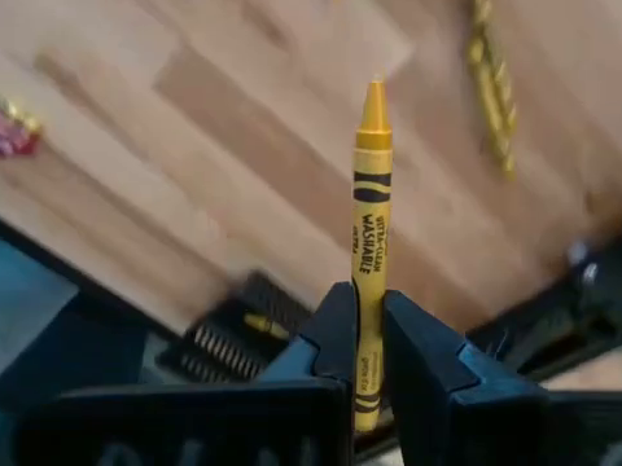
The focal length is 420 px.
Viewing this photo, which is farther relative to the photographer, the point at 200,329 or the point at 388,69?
the point at 200,329

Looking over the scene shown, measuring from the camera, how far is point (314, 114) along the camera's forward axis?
269 mm

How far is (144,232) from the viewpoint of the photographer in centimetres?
34.4

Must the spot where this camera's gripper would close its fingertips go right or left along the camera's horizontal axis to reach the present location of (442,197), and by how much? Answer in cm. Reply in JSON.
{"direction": "right", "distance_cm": 7.4}

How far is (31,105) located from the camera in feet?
0.970

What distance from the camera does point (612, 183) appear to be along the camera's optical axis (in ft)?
0.863

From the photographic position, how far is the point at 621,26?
0.215m

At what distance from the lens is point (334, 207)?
305 millimetres

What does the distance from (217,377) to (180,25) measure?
27.9cm

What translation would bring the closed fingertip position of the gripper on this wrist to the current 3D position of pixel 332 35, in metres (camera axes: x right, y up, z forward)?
(-0.005, 0.133, 0.133)

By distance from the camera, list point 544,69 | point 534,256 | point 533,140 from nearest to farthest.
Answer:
point 544,69 < point 533,140 < point 534,256

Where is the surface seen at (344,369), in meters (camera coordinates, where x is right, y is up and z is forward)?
(0.005, -0.021, 0.065)

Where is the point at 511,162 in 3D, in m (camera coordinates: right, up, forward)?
(0.130, 0.046, 0.265)

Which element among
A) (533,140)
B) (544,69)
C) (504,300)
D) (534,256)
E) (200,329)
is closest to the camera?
(544,69)

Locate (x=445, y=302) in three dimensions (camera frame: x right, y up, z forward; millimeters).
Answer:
(111, -57, 339)

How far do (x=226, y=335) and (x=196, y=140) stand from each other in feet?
0.597

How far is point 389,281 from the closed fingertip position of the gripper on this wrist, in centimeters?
23.2

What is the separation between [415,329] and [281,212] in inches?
9.48

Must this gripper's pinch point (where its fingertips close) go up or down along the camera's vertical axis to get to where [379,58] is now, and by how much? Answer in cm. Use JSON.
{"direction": "up", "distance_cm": 12.1}

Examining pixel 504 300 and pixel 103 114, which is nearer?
pixel 103 114

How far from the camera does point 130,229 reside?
0.345 metres

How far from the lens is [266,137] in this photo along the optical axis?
28.3 cm

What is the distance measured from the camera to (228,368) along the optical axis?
1.249 ft

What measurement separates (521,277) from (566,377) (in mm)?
115

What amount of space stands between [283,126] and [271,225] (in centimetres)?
7.9

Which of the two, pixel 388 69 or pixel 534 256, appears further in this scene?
pixel 534 256
